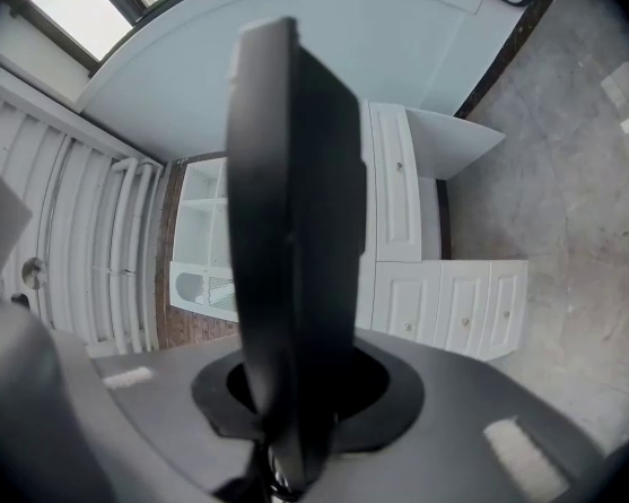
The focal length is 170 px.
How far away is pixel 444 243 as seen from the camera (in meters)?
1.043

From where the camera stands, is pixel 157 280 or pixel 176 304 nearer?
pixel 176 304

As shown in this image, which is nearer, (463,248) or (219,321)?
(463,248)

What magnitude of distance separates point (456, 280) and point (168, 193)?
2.038 meters

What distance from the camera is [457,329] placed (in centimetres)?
46.0

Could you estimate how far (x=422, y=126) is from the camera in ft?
1.858

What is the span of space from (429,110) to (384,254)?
1.128 metres

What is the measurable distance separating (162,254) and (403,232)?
1787 millimetres

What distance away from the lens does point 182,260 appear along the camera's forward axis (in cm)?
97.4

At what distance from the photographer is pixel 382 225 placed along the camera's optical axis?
1.594 ft

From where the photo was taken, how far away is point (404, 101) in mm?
764

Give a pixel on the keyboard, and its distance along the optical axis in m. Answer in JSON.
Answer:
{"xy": [294, 231], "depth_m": 0.045}

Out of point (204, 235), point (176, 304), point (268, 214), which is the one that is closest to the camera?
point (268, 214)

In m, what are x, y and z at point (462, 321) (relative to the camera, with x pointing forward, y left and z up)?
(0.459, -0.500, -0.246)

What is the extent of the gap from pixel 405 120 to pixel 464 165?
70.6 cm

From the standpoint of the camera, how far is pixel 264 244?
4.5cm

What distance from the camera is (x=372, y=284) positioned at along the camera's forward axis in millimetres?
487

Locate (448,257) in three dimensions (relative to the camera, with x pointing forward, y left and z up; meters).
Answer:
(1.036, -0.950, -0.054)
